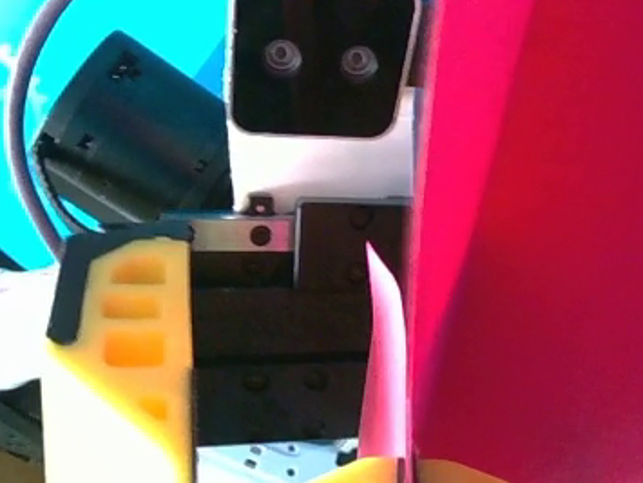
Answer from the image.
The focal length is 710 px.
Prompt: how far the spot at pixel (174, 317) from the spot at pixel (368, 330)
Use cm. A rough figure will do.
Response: Roughly 7 cm

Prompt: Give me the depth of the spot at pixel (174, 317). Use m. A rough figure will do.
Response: Roughly 0.14 m

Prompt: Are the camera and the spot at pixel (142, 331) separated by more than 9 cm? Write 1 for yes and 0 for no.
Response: 1

